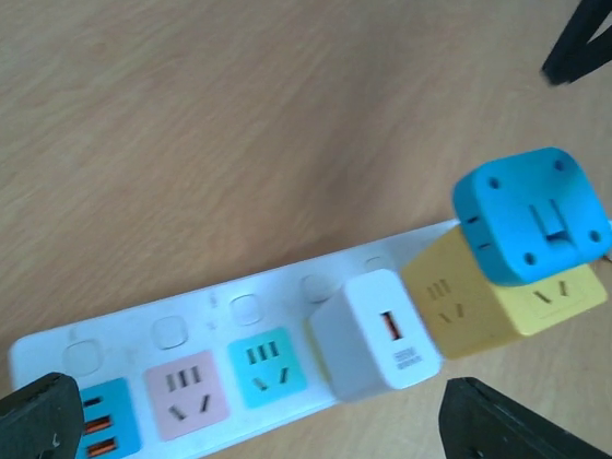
**If this image were split down the middle into two tiles, which tile would hold the yellow block at (472, 316), right or left?
[A] right
[B] left**
A

**Which direction, right or left, must x grow across the image so that the plug at (377, 349) gets a larger x than the pink outlet at (186, 392)?
[A] left
[B] right**
B

**If a vertical crop line were drawn between the plug at (377, 349) and the yellow block at (472, 316), which side, right or left, should you keep to retain the yellow block at (472, 316)?
[A] right
[B] left**
A

**If you slide a sheet of paper down over the printed photo from its top edge, which of the yellow block at (472, 316) or the pink outlet at (186, 392) gets hidden first?
[A] the yellow block
[B] the pink outlet**
A

**If the picture were mirrored top-to-bottom, would the yellow block at (472, 316) then sit nearer the bottom edge than the pink outlet at (186, 392)?
[A] no
[B] yes**
B

